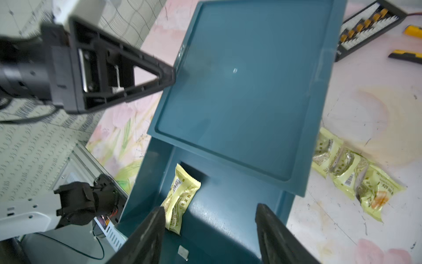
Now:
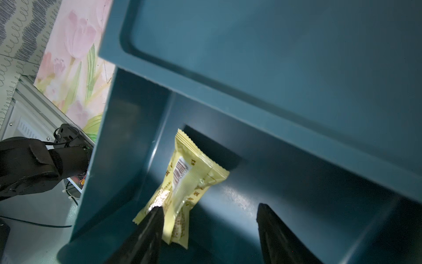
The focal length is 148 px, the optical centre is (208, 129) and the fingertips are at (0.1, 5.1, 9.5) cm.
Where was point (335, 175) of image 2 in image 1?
[254, 182]
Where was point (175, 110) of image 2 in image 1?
[175, 154]
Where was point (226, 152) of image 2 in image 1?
[199, 173]
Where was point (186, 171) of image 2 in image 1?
[179, 184]
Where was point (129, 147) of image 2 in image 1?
[151, 176]
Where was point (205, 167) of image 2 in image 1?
[189, 182]
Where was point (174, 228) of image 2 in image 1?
[172, 219]
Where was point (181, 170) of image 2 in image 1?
[177, 184]
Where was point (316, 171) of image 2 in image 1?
[244, 181]
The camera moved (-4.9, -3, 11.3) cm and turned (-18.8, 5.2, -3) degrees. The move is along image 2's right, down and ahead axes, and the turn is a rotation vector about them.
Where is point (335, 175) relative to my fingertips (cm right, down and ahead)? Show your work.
In image 1: (254, 182)
Lens distortion: small
Without the rotation = (254, 182) rotated by (18.8, -5.2, 3) degrees = (236, 133)
Parallax in x = 236 - 335 = -99 px
Pixels from centre = 236 - 208 = 28 px
Depth = (focal length · move right - pixels from centre · move ahead) / parallax = (148 · (-4.9) - 28 · 11.3) / (-99) = (-725.2 - 316.4) / (-99) = -1041.6 / (-99) = 10.5 cm
Right of the camera ≈ 9.0 cm
Down from the camera ≈ 3.1 cm
From the fingertips = (right, down, depth) - fingertips = (9.0, 3.1, 10.5) - (0.1, 5.1, 9.5) = (8.9, -2.0, 1.0) cm
Would the fingertips close on that exact spot? no
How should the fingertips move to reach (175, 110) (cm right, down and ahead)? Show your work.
In image 1: (175, 154)
Lens distortion: small
Without the rotation = (175, 154) rotated by (18.8, -5.2, 3) degrees = (160, 103)
Parallax in x = 160 - 175 = -15 px
Pixels from centre = 160 - 208 = -48 px
Depth = (focal length · move right - pixels from centre · move ahead) / parallax = (148 · (-4.9) - (-48) · 11.3) / (-15) = (-725.2 - (-542.4)) / (-15) = -182.8 / (-15) = 12.2 cm
Right of the camera ≈ -2.7 cm
Down from the camera ≈ -1.4 cm
From the fingertips = (right, down, depth) - fingertips = (-2.7, -1.4, 12.2) - (0.1, 5.1, 9.5) = (-2.8, -6.5, 2.7) cm
Would the fingertips close on that exact spot? no
